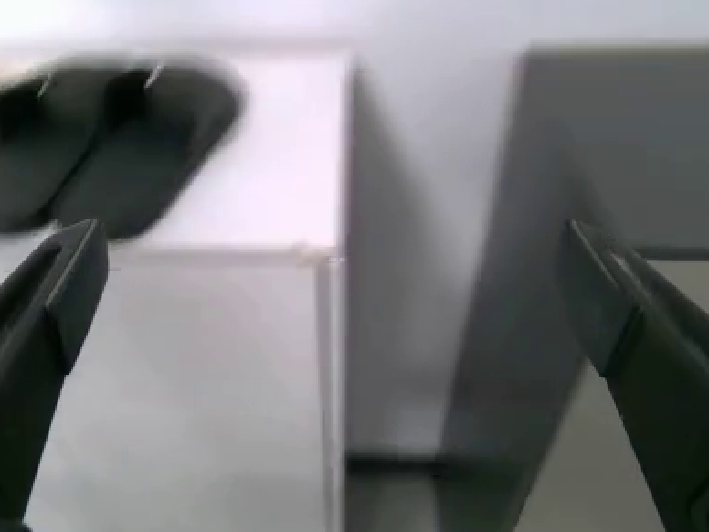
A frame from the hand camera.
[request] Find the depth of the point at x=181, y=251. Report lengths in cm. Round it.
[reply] roughly 42 cm
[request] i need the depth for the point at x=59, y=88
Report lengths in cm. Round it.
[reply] roughly 50 cm
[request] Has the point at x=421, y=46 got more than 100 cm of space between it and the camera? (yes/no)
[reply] no
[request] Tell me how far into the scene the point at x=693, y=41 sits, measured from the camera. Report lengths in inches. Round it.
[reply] roughly 25 in
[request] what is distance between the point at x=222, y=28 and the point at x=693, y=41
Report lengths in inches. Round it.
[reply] roughly 19 in
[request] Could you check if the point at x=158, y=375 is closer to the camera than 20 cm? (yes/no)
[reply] no
